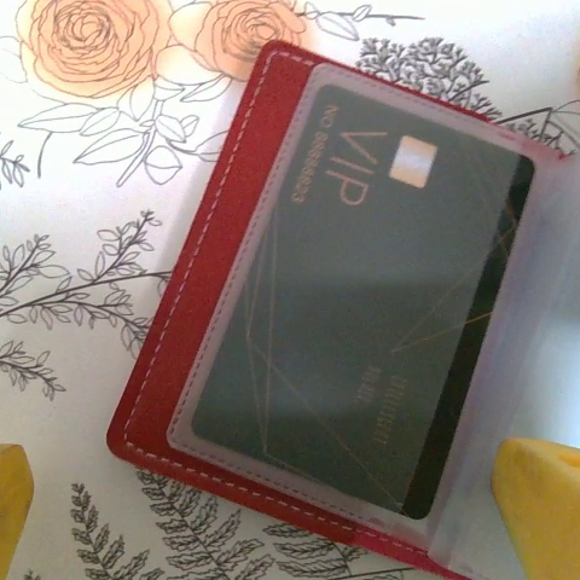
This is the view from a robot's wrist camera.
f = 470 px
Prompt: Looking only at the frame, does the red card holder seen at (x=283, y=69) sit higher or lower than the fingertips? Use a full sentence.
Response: In the frame, the red card holder seen at (x=283, y=69) appears higher than the fingertips.

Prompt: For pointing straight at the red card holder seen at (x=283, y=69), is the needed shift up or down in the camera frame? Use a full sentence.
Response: In my own camera frame, to point at the red card holder I have to go up.

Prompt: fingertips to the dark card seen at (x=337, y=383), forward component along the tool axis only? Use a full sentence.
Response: Measured along the approach axis, the fingertips are short of the dark card by 0.013 m.

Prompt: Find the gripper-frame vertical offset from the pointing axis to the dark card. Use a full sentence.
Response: The up/down move of the end effector in its own frame that lines it up with the dark card is 0.009 m up.

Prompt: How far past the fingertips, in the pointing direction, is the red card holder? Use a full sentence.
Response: The forward offset of the red card holder from the gripper's fingertips along the approach axis is 0.055 m.

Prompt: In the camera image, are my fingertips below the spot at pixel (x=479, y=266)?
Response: Yes.

